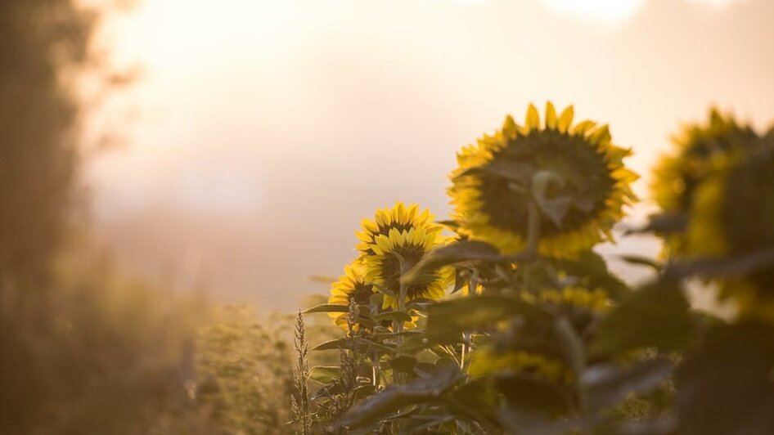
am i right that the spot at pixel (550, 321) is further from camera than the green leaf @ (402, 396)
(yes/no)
no

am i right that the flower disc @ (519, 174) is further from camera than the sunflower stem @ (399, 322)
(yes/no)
no

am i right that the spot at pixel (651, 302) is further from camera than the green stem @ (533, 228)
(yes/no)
no

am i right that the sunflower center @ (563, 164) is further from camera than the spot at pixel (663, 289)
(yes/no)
yes

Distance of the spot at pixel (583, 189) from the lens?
162.7 centimetres

